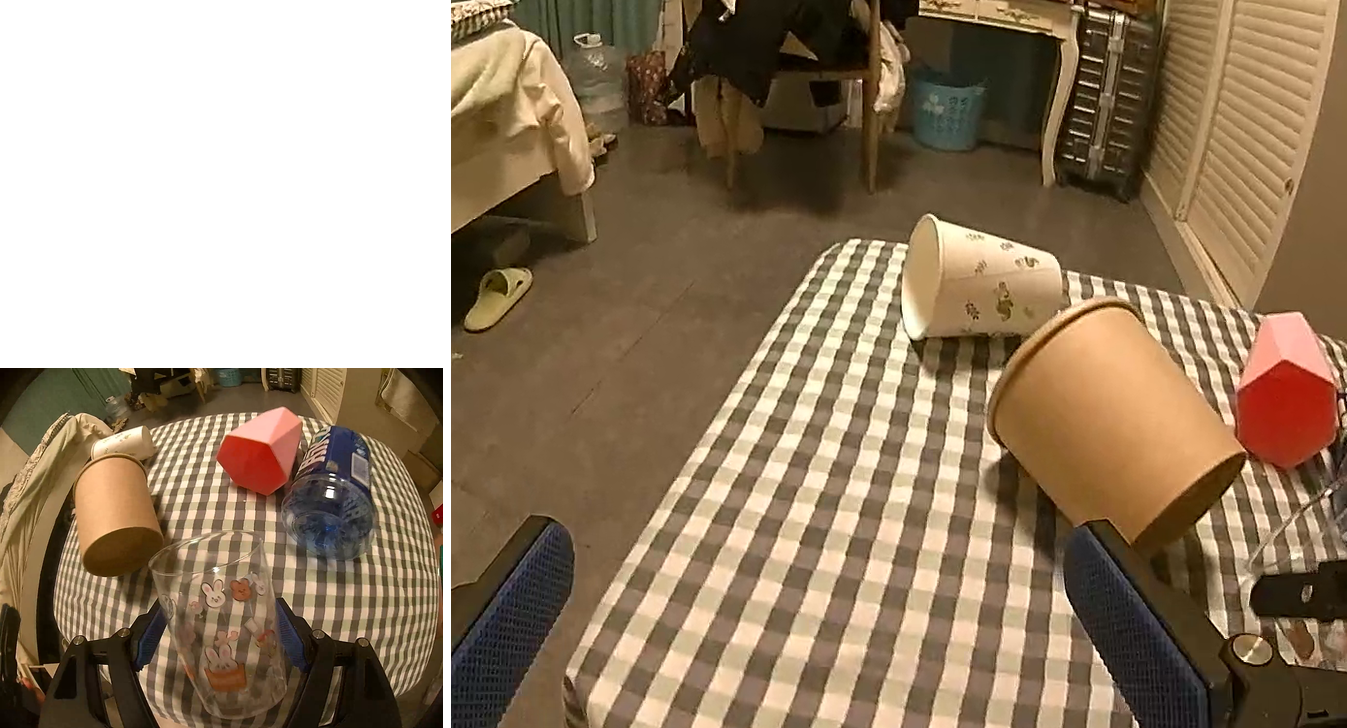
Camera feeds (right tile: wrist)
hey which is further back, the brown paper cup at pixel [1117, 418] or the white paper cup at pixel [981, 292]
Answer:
The white paper cup.
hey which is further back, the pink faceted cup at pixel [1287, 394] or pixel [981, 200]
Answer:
Pixel [981, 200].
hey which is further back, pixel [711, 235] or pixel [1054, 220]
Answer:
Pixel [1054, 220].
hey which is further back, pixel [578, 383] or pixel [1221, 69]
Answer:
Pixel [1221, 69].
